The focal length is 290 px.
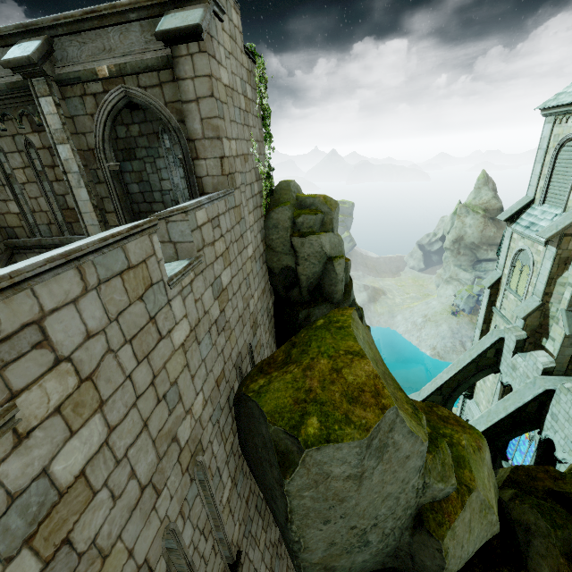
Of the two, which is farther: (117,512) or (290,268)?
(290,268)

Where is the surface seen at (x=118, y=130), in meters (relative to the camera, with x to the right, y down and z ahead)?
(-5.63, -5.21, 9.60)

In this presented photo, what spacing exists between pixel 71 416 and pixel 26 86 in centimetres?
769

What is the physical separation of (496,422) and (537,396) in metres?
2.37

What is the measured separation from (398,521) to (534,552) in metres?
4.73

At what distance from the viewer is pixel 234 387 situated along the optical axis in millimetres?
6441

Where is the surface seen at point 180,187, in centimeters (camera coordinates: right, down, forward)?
(-375, -349, 1012)

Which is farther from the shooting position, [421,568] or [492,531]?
[492,531]

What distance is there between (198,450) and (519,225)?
70.5 feet

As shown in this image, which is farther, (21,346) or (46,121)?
(46,121)

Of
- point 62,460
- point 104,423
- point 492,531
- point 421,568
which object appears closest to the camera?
point 62,460

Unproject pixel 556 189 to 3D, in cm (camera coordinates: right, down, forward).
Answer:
(1506, -535, 1593)

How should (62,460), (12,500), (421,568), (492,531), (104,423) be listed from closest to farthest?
(12,500) → (62,460) → (104,423) → (421,568) → (492,531)

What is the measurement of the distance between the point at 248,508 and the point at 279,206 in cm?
846

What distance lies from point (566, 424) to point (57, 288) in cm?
1890

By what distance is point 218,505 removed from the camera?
5438 mm

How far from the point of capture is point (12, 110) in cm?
679

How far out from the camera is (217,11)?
18.7ft

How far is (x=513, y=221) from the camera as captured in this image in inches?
722

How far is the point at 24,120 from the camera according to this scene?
6.89m

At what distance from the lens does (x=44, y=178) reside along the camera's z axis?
7578 millimetres

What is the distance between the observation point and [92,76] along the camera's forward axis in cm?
599

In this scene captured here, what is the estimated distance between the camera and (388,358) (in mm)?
64312
